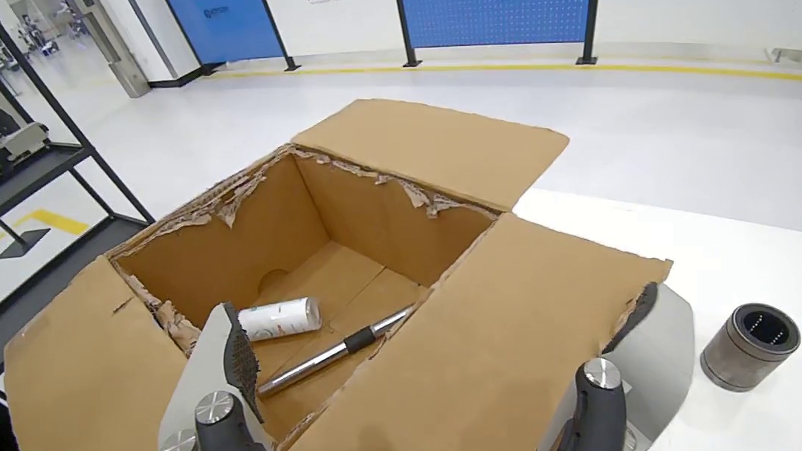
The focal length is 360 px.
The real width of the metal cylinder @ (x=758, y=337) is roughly 5.1 centimeters.
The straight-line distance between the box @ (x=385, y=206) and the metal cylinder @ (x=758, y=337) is 37.7 centimeters.
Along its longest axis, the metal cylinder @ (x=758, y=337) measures 8.4 centimeters.
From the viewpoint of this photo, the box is 39.5 centimeters away.
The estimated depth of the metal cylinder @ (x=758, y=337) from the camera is 29.5 centimeters.
